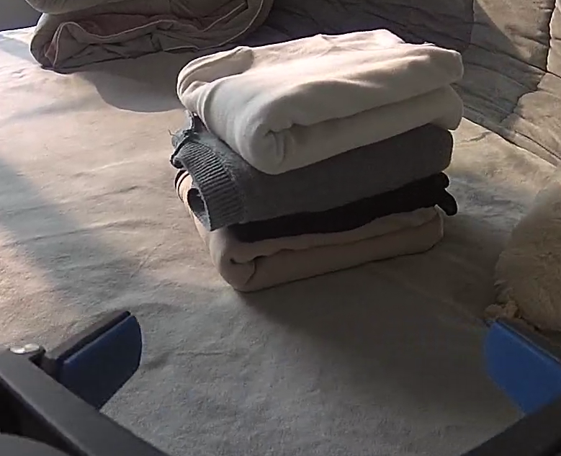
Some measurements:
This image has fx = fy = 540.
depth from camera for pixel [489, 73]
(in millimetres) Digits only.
625
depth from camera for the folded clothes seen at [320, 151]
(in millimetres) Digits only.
335
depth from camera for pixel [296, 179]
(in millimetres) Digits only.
346
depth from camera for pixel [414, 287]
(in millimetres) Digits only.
390
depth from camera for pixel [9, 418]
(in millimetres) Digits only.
85
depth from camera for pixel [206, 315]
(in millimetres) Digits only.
366
